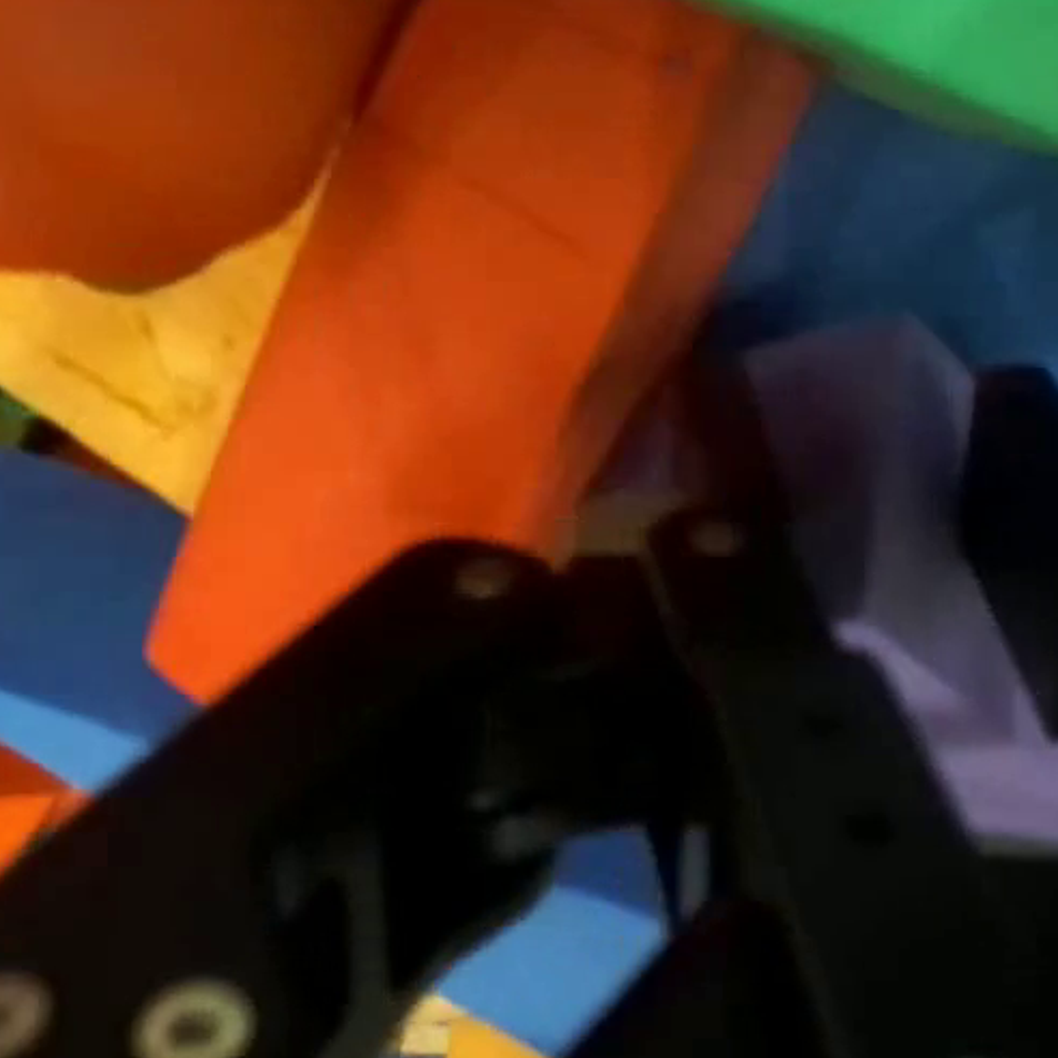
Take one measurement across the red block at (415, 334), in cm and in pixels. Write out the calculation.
Real span ≈ 3.8 cm
Edges: (292, 269), (614, 438)
Span in pixels = √((614 − 292)² + (438 − 269)²) = 364 px
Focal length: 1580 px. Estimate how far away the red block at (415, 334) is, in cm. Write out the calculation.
Depth = focal length × real span ÷ span in pixels = 1580 × 3.8 ÷ 364 = 16.5 cm
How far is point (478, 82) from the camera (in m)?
0.156
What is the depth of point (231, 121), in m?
0.148
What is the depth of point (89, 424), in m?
0.198
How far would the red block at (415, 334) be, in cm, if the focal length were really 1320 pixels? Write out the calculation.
Depth = focal length × real span ÷ span in pixels = 1320 × 3.8 ÷ 364 = 13.8 cm
